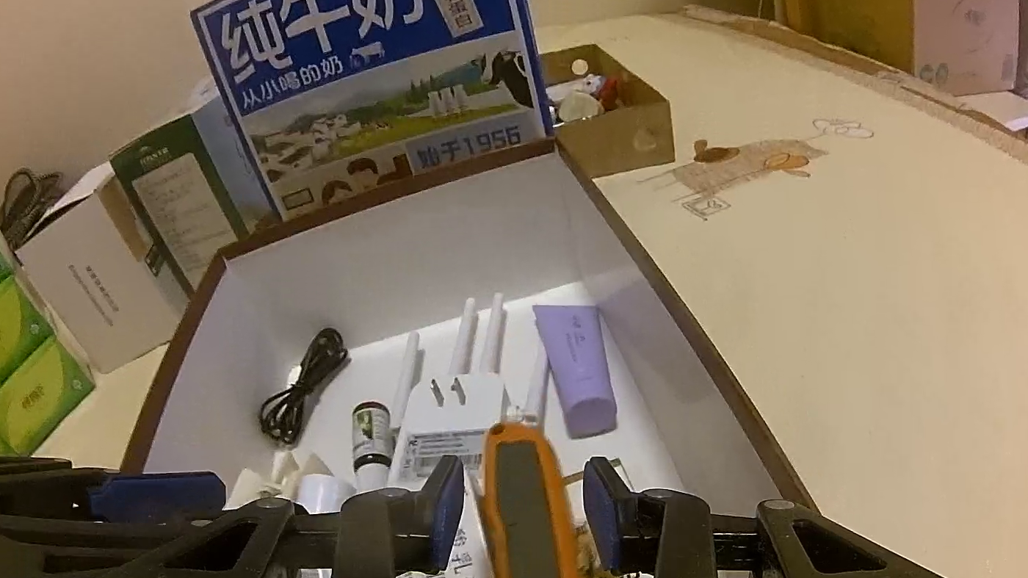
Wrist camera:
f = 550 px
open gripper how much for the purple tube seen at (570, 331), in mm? 32 mm
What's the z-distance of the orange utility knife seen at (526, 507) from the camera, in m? 0.214 m
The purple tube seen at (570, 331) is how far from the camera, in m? 0.340 m
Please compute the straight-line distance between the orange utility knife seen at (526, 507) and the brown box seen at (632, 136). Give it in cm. 41.2 cm
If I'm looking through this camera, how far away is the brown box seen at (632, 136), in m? 0.508 m
